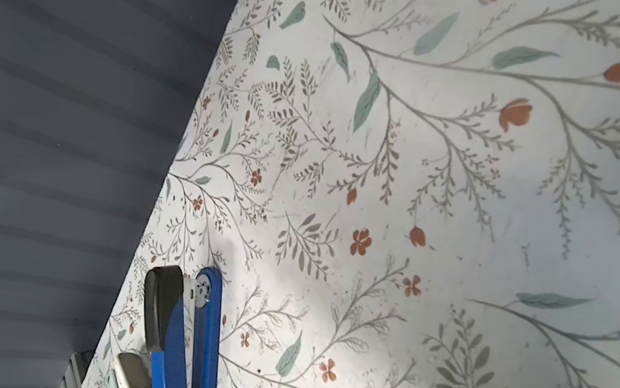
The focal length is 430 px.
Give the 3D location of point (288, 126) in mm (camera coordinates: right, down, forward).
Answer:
(-20, -49, 358)

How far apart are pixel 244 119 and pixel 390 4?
6.15 inches

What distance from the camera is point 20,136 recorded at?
1.462 feet

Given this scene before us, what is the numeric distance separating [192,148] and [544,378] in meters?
0.374

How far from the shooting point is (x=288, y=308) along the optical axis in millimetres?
306

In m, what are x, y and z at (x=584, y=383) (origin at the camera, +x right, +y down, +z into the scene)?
(0.112, 0.073, 0.182)

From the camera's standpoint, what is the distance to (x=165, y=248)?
17.75 inches

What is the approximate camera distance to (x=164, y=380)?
1.027 ft

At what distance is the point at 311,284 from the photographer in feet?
0.977

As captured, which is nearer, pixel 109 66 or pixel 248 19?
pixel 248 19

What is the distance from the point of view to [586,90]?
0.216m

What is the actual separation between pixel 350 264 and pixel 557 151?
4.90 inches

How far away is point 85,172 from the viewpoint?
49.8cm

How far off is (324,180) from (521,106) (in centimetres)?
13.0

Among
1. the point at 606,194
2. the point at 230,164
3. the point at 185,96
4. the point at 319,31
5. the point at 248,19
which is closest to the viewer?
the point at 606,194

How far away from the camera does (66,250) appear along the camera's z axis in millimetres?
517

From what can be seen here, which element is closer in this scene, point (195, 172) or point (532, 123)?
point (532, 123)

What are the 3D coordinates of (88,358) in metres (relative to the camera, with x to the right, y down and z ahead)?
(-0.325, 0.224, 0.575)

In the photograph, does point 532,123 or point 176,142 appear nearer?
point 532,123

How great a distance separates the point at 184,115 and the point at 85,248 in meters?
0.207

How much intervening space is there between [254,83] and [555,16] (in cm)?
24.5

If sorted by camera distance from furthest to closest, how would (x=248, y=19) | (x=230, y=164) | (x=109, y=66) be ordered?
(x=109, y=66)
(x=248, y=19)
(x=230, y=164)

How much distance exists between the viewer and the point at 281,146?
1.176ft
